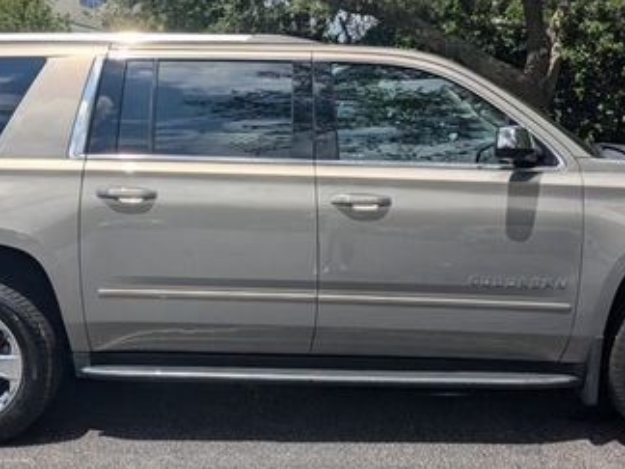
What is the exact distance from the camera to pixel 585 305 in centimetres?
434

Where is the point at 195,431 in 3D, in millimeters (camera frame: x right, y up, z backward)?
(-570, -958, -4699)

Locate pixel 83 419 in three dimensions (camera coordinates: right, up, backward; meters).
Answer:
(-1.16, -0.94, -4.86)

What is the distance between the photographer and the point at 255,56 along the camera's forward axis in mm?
4539

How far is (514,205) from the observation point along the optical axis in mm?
4320

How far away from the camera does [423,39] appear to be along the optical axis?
1301 centimetres

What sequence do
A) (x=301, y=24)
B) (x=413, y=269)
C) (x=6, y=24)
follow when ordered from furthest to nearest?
(x=6, y=24)
(x=301, y=24)
(x=413, y=269)

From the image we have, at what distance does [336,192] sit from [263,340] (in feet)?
2.53

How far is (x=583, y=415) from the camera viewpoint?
4925mm

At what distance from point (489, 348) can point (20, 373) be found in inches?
85.1

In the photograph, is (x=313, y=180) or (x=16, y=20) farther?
(x=16, y=20)

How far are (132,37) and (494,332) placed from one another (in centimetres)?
220

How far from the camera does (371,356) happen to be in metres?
4.46

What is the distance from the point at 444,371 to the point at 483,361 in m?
0.19

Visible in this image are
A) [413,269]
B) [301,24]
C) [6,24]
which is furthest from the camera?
[6,24]

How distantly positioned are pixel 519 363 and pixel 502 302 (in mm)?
351

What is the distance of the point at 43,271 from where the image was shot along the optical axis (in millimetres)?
4471

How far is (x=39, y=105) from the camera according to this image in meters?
4.46

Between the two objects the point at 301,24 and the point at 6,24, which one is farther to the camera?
the point at 6,24

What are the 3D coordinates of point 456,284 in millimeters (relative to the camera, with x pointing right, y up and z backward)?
(643, -224, -4334)

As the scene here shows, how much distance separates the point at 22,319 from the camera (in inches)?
173

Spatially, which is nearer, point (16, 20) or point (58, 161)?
point (58, 161)

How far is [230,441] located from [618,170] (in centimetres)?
220
